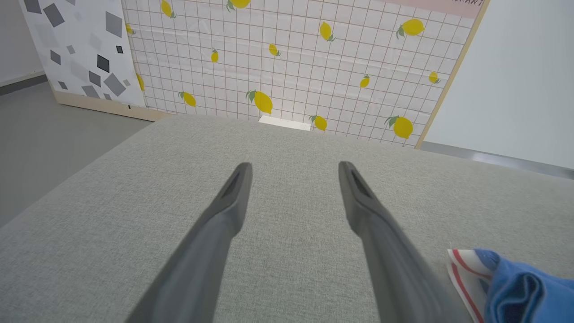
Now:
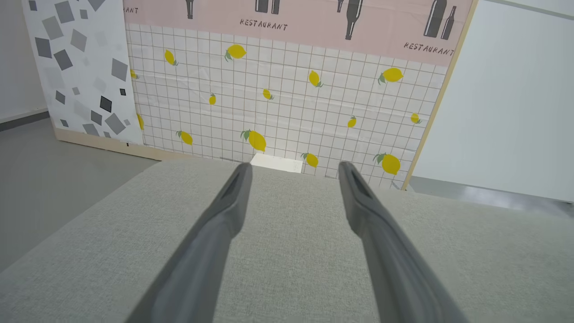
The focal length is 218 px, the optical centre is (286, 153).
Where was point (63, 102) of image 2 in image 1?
[58, 62]
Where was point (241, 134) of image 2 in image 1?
[247, 95]
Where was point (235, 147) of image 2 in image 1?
[240, 109]
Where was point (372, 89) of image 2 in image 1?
[390, 44]
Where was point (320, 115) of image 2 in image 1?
[330, 73]
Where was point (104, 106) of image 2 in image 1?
[101, 66]
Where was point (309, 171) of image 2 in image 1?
[317, 133]
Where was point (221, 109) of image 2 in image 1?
[224, 67]
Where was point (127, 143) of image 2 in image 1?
[129, 106]
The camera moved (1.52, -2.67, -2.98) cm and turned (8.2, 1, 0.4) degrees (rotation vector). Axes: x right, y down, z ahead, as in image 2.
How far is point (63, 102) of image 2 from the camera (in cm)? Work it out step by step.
In image 1: (58, 62)
Lens distortion: too large to triangulate
Estimated depth ≈ 106.4 cm
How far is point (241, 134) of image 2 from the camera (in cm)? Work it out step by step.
In image 1: (247, 95)
Lens distortion: small
Corrected for the turn = (247, 95) rotated by (-8.2, -1, -0.4) degrees = (244, 128)
Parallax in y = 128 - 134 = -6 px, too small to triangulate
Estimated depth ≈ 98.0 cm
